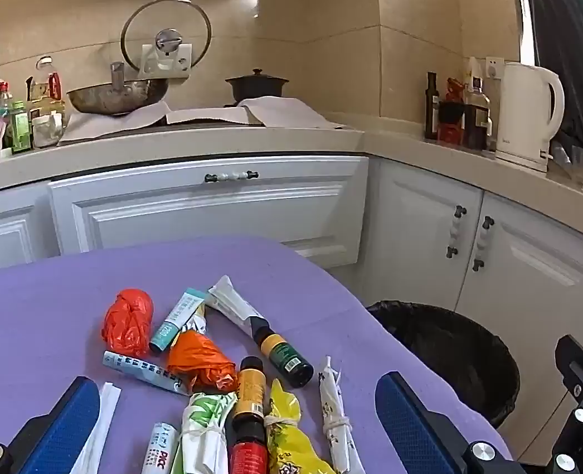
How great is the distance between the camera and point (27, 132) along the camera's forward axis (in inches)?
27.49

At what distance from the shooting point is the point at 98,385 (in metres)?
0.235

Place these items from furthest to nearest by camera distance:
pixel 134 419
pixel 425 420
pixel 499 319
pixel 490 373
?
pixel 499 319 > pixel 490 373 > pixel 134 419 > pixel 425 420

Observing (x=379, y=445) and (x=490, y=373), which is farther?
(x=490, y=373)

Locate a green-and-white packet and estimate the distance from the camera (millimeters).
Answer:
[203,445], 169 millimeters

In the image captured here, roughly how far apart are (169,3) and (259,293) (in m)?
1.158

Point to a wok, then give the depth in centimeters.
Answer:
(114, 97), 76.2 centimeters

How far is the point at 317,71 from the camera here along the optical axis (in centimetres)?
125.2

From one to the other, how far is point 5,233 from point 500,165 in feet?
3.365

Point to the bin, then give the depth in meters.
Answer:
[448, 356], 0.506 meters

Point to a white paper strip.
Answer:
(95,437)

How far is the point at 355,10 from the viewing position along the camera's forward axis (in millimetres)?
984

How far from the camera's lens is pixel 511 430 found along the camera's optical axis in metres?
0.550

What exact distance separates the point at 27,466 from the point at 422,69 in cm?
127.3

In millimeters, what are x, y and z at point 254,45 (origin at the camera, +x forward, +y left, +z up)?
(1226, 117, 780)

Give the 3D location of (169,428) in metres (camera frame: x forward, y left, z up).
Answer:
(0.186, 0.077, -0.123)

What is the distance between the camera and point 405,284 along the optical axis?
0.865 metres

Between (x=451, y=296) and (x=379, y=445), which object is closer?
(x=379, y=445)

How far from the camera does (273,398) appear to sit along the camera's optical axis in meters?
0.219

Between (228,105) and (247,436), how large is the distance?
3.405 ft

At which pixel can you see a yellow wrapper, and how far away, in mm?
(287,445), 186 mm

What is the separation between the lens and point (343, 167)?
86.5 cm
